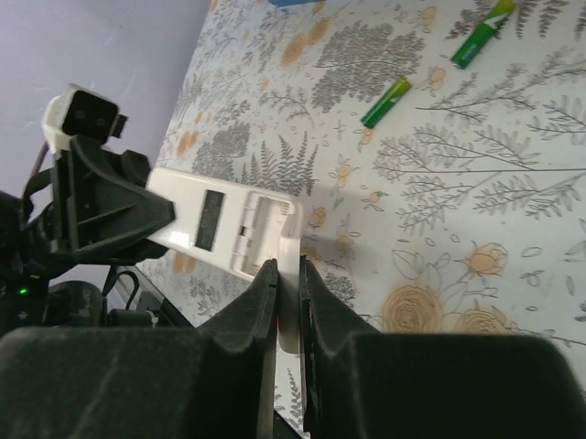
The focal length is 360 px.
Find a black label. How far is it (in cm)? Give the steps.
Location: (214, 198)
Edge pixels: (202, 248), (215, 191)
Size in the image = √((215 - 202)² + (248 - 191)²) = 58 px
Physical size ≈ 3.6 cm
Distance = focal length × physical size / size in the image = 360 × 3.6 / 58 = 22.3 cm
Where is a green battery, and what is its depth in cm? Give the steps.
Location: (401, 84)
Edge pixels: (365, 125), (406, 80)
Size in the image = √((406 - 365)² + (125 - 80)²) = 61 px
Physical size ≈ 4.3 cm
Distance = focal length × physical size / size in the image = 360 × 4.3 / 61 = 25.4 cm
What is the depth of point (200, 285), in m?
0.42
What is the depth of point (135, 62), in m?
0.68
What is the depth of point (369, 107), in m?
0.29
